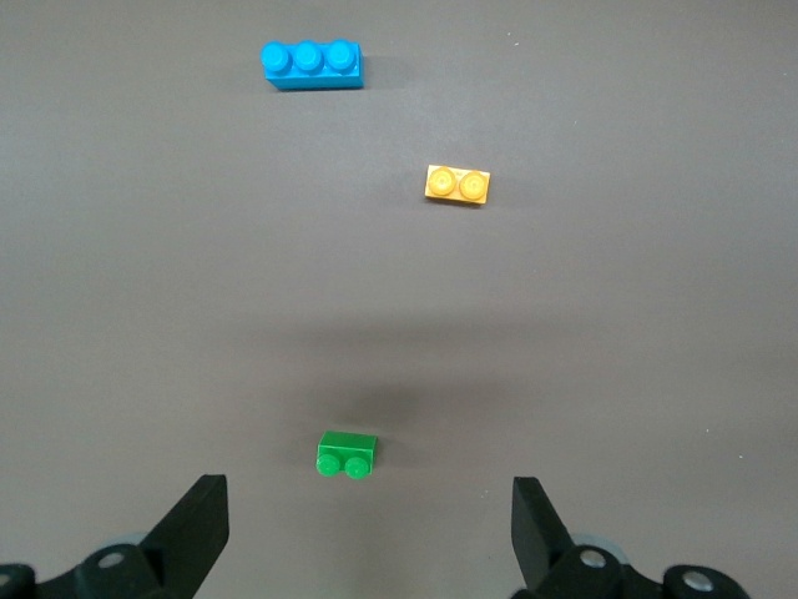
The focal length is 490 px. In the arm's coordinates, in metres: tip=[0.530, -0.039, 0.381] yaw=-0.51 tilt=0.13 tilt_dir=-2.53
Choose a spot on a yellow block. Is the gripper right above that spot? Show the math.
Yellow block: pixel (450, 184)
Spot straight below the gripper: (412, 290)
Offset right in the image: about 0.042 m
Offset up in the image: about 0.114 m
Image right, in the arm's axes = (cos(yaw), sin(yaw)) = (cos(-0.51), sin(-0.51)) = (0.873, -0.488)
Image up, in the arm's axes = (-sin(yaw), cos(yaw)) = (0.488, 0.873)
Move = offset right * image right + offset up * image up = 0.042 * (0.873, -0.488) + 0.114 * (0.488, 0.873) = (0.092, 0.079) m
Target = tip + move = (0.530, -0.039) + (0.092, 0.079) = (0.622, 0.040) m
Length of the move = sqrt(0.092^2 + 0.079^2) = 0.121 m
Lined up (within 0.02 m)? 0.121 >= 0.02, so no
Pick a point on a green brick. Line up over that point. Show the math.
Green brick: pixel (347, 452)
Spot straight below the gripper: (412, 290)
Offset right in the image: about -0.076 m
Offset up in the image: about -0.178 m
Image right, in the arm's axes = (cos(yaw), sin(yaw)) = (cos(-0.51), sin(-0.51)) = (0.873, -0.488)
Image up, in the arm's axes = (-sin(yaw), cos(yaw)) = (0.488, 0.873)
Move = offset right * image right + offset up * image up = -0.076 * (0.873, -0.488) + (-0.178) * (0.488, 0.873) = (-0.153, -0.118) m
Target = tip + move = (0.530, -0.039) + (-0.153, -0.118) = (0.377, -0.157) m
Length of the move = sqrt((-0.153)^2 + (-0.118)^2) = 0.193 m
Already lined up (within 0.02 m)? 0.193 >= 0.02, so no
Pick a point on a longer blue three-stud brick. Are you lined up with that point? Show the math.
Longer blue three-stud brick: pixel (306, 65)
Spot straight below the gripper: (412, 290)
Offset right in the image: about -0.097 m
Offset up in the image: about 0.229 m
Image right, in the arm's axes = (cos(yaw), sin(yaw)) = (cos(-0.51), sin(-0.51)) = (0.873, -0.488)
Image up, in the arm's axes = (-sin(yaw), cos(yaw)) = (0.488, 0.873)
Move = offset right * image right + offset up * image up = -0.097 * (0.873, -0.488) + 0.229 * (0.488, 0.873) = (0.027, 0.247) m
Target = tip + move = (0.530, -0.039) + (0.027, 0.247) = (0.557, 0.208) m
Length of the move = sqrt(0.027^2 + 0.247^2) = 0.248 m
Lined up (within 0.02 m)? 0.248 >= 0.02, so no
